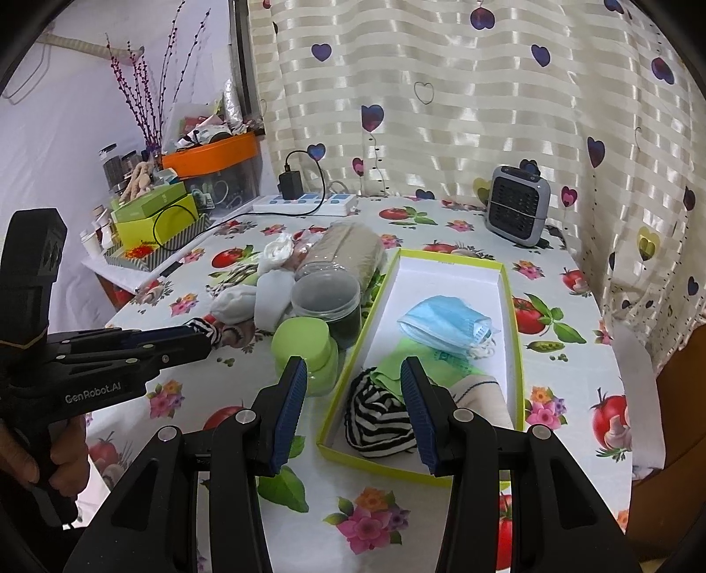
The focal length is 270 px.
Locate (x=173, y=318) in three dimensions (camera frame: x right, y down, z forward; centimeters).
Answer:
(-27.3, 3.5, 35.0)

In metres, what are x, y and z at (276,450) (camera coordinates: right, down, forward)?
(-0.022, 0.046, 0.069)

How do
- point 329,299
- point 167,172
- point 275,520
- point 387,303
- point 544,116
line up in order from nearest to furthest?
point 275,520 → point 329,299 → point 387,303 → point 544,116 → point 167,172

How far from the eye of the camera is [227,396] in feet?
0.803

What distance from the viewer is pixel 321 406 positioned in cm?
23.5

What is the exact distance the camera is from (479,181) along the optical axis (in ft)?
1.736

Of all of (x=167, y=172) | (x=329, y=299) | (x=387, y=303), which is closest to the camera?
(x=329, y=299)

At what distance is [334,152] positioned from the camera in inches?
24.20

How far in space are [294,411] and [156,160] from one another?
1.006 meters

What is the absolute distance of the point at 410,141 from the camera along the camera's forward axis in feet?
1.707

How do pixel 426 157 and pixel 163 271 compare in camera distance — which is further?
pixel 426 157

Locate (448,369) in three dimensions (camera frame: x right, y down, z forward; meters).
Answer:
(0.091, 0.069, 0.235)

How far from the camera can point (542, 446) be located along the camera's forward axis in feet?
0.185

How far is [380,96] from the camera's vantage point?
0.465 m

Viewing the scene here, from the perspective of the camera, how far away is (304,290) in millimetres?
274

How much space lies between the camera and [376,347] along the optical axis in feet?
0.917

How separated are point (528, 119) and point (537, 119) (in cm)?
2.2

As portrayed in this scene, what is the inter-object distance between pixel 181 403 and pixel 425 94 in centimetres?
65.6

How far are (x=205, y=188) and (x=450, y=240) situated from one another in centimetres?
65.5

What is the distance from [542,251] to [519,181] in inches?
5.53

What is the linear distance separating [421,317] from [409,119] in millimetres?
455

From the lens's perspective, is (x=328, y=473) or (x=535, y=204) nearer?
(x=328, y=473)

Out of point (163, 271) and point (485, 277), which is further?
point (163, 271)
